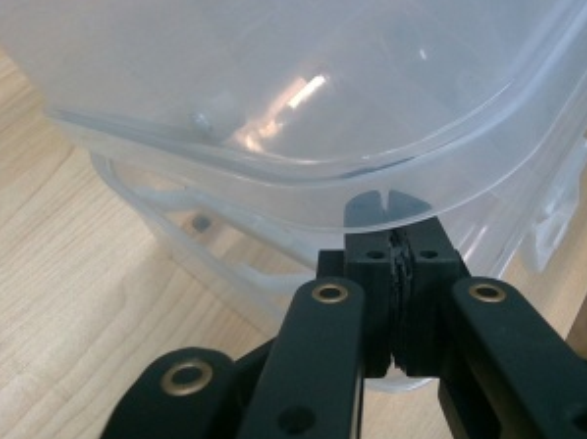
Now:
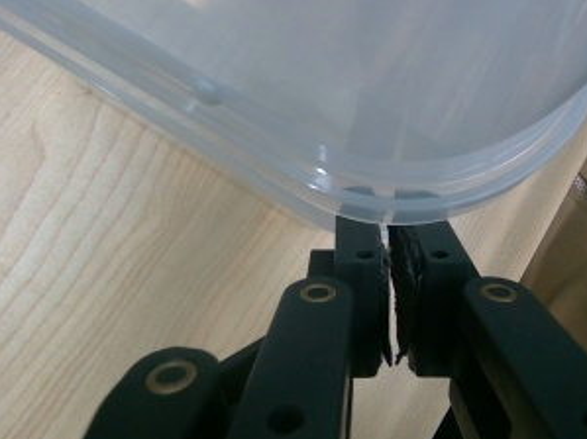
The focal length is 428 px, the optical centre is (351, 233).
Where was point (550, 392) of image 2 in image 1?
on the gripper
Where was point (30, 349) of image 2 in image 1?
out of view
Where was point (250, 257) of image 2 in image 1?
hidden
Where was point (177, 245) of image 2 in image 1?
hidden
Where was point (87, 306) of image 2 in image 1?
hidden
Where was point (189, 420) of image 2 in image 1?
on the gripper
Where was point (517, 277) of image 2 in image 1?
out of view
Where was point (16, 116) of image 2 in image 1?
[113, 271]
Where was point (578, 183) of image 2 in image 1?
hidden
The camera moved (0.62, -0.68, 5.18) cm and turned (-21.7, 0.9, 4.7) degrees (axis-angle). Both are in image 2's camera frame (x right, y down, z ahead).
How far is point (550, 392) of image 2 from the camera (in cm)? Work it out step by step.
Same point in image 1: it moves with the camera, so can't triangulate
Estimated depth ≈ 5.4 cm
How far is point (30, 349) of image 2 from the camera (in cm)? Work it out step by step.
Same point in image 1: out of view, so can't triangulate
Estimated depth ≈ 20.1 cm
